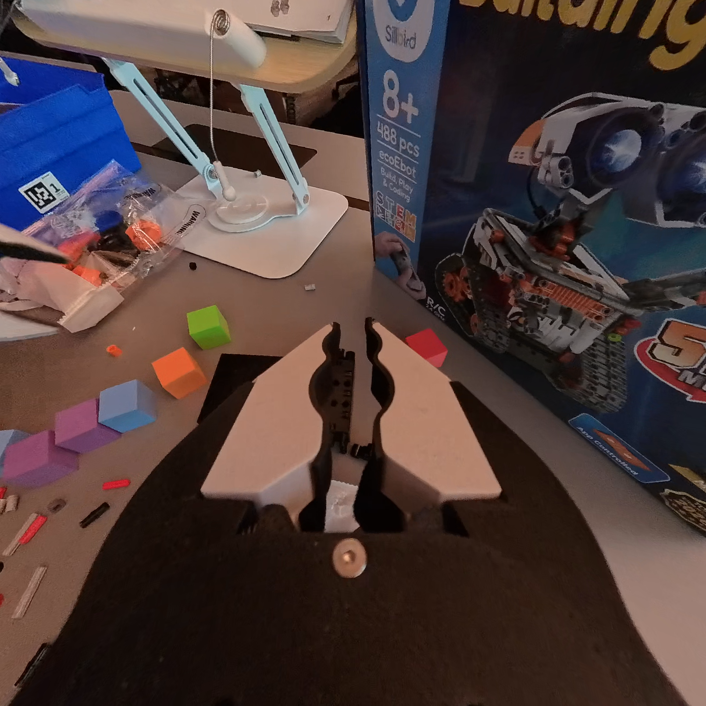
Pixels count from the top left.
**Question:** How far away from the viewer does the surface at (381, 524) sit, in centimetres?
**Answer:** ~18.6 centimetres

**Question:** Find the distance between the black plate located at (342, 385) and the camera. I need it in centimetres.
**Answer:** ~21.6 centimetres

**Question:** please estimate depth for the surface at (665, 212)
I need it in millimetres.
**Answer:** ~107 millimetres

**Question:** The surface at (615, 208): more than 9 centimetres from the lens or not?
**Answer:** yes

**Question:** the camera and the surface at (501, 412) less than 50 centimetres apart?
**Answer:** yes

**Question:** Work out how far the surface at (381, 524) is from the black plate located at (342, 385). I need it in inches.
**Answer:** ~3.6 inches

